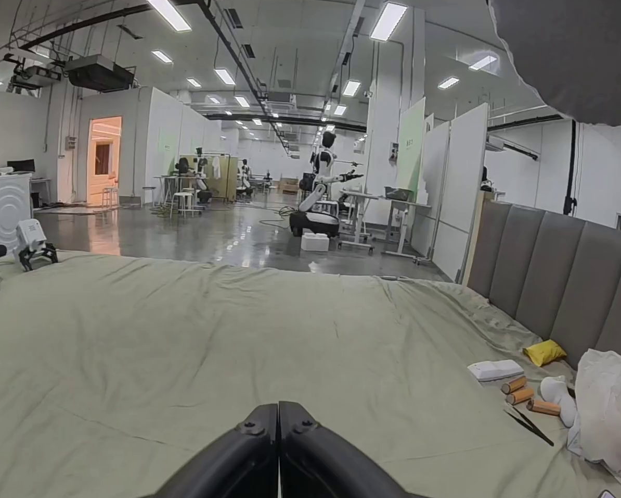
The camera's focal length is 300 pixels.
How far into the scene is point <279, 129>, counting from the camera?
686 cm.
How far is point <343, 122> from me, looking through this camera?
697 cm.
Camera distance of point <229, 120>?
680 cm.
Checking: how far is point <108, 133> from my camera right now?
581 cm.
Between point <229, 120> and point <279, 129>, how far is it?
129 cm.
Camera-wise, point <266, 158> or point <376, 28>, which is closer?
Point <376, 28>.
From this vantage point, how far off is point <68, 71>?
420 cm.
